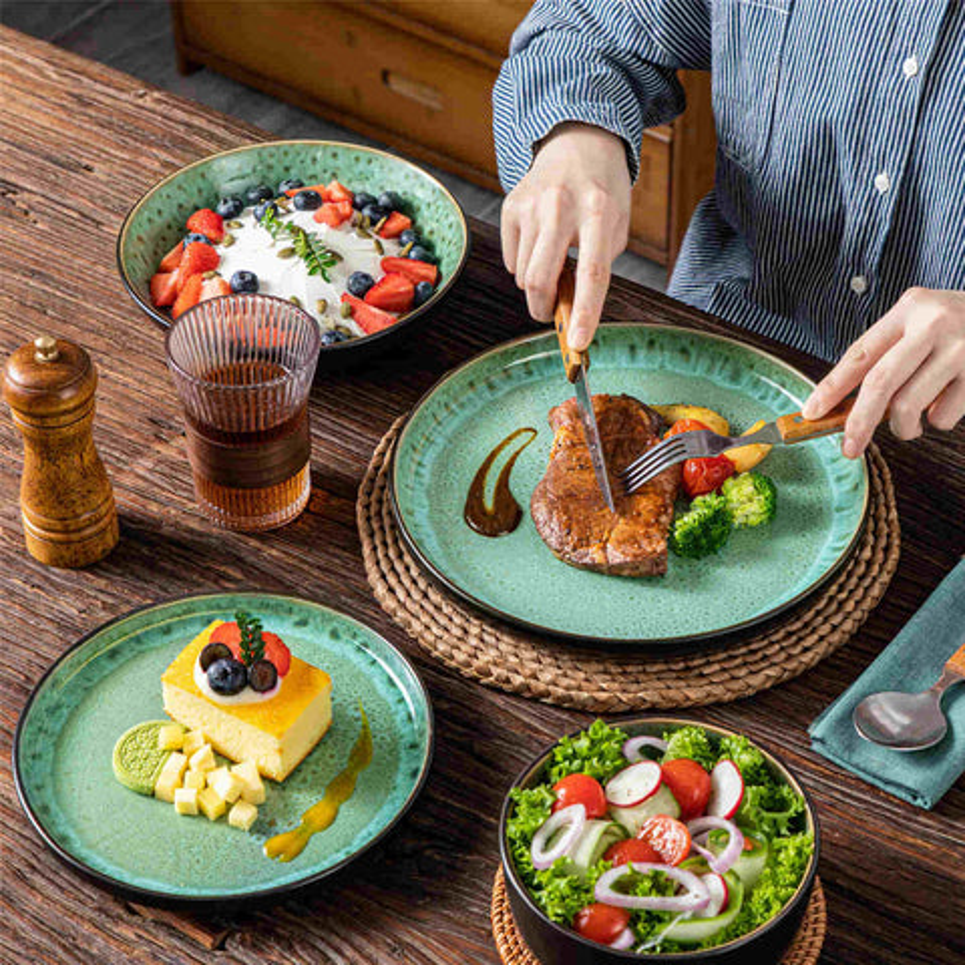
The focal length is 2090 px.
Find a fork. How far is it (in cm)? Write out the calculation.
Pixel: (722, 443)
Edge pixels: (620, 473), (853, 407)
Span in pixels = √((853 − 620)² + (473 − 407)²) = 242 px
Physical span ≈ 13.6 cm
Depth = focal length × physical span / span in pixels = 2090 × 13.6 / 242 = 117.5 cm
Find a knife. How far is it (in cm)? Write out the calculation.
Pixel: (580, 382)
Edge pixels: (563, 268), (612, 511)
Span in pixels = √((612 − 563)² + (511 − 268)²) = 248 px
Physical span ≈ 14.1 cm
Depth = focal length × physical span / span in pixels = 2090 × 14.1 / 248 = 118.8 cm
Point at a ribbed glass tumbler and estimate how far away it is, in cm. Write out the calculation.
Pixel: (246, 407)
Edge pixels: (238, 296), (256, 529)
Span in pixels = √((256 − 238)² + (529 − 296)²) = 234 px
Physical span ≈ 13.0 cm
Depth = focal length × physical span / span in pixels = 2090 × 13.0 / 234 = 116.1 cm
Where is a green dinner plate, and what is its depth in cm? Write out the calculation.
Pixel: (606, 598)
Edge pixels: (393, 469), (863, 509)
Span in pixels = √((863 − 393)² + (509 − 469)²) = 472 px
Physical span ≈ 26.8 cm
Depth = focal length × physical span / span in pixels = 2090 × 26.8 / 472 = 118.7 cm
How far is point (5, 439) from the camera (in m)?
1.236
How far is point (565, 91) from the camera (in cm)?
131.8
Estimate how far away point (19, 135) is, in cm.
145.9
